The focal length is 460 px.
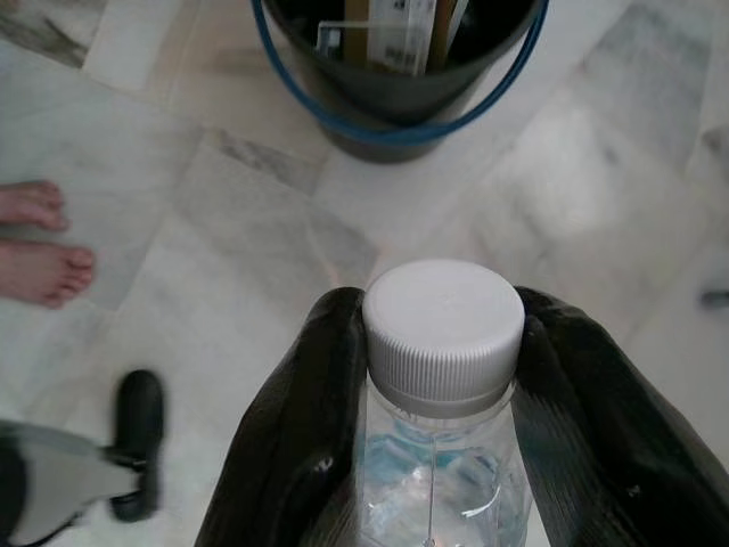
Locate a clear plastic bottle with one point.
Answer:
(439, 455)

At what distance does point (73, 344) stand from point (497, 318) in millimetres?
741

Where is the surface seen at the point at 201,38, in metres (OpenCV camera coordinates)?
(-0.261, -0.374, 0.733)

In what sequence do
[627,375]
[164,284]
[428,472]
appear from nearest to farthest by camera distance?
[627,375] < [428,472] < [164,284]

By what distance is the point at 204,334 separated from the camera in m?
0.67

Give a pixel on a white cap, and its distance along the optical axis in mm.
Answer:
[443,332], 78 mm

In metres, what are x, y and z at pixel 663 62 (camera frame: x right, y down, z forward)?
(0.470, -0.331, 0.721)

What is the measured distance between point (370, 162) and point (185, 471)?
1.691ft

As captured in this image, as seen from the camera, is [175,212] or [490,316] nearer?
[490,316]

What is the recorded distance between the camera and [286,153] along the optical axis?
27.66 inches

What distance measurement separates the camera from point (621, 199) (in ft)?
2.26

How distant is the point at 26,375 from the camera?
66.1 centimetres

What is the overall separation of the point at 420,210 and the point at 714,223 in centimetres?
43.9

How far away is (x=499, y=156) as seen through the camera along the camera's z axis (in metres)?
0.70

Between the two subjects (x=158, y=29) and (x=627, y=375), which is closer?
(x=627, y=375)

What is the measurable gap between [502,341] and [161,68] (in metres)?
0.81

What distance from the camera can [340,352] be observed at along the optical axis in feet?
0.23

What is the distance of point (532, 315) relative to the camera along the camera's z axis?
0.08 metres

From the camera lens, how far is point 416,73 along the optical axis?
58.2 centimetres
